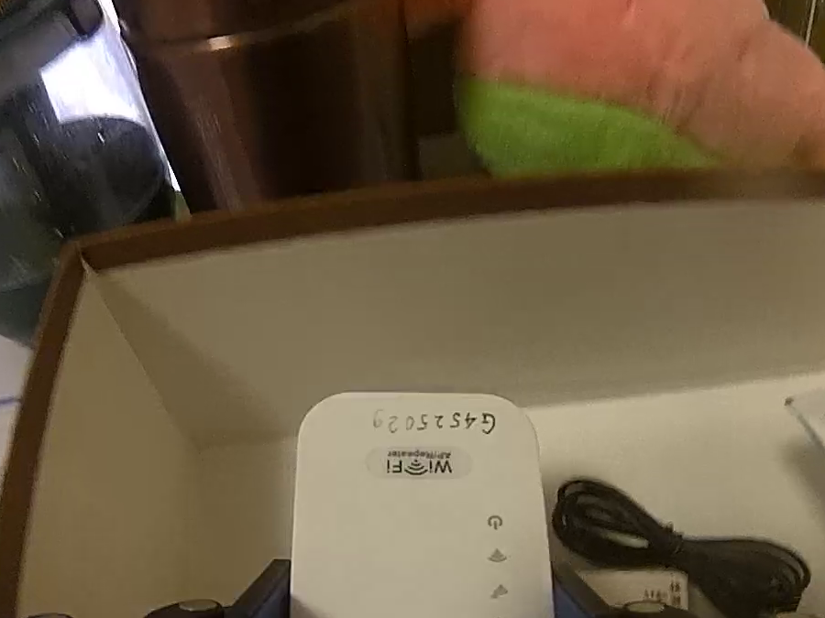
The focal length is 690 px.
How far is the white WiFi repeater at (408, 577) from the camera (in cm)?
14.1
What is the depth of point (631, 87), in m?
0.234
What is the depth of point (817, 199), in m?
0.181
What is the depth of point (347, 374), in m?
0.235
